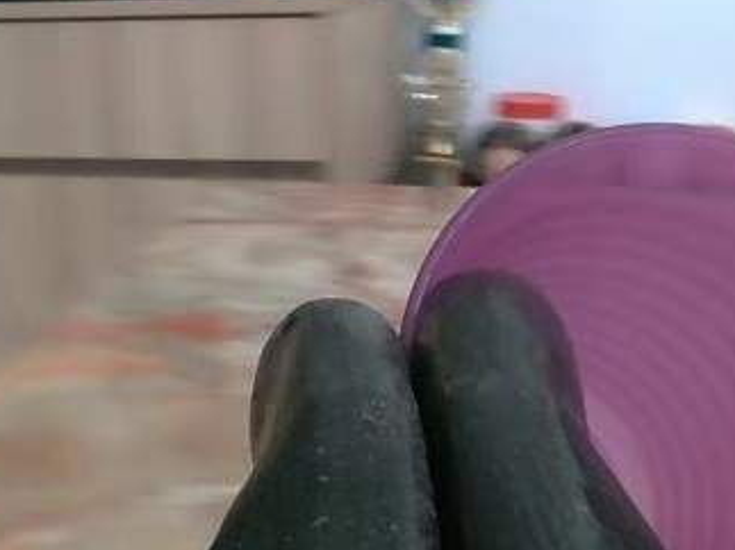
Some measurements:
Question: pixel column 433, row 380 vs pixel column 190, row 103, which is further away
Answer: Pixel column 190, row 103

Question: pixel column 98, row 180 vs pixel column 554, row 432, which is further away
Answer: Pixel column 98, row 180

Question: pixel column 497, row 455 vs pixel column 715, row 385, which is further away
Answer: Pixel column 715, row 385

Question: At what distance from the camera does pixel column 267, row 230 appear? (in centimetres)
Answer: 76.8 cm

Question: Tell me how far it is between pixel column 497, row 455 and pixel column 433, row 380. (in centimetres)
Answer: 1.8 cm

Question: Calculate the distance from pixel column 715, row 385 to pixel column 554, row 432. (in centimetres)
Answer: 8.1 cm

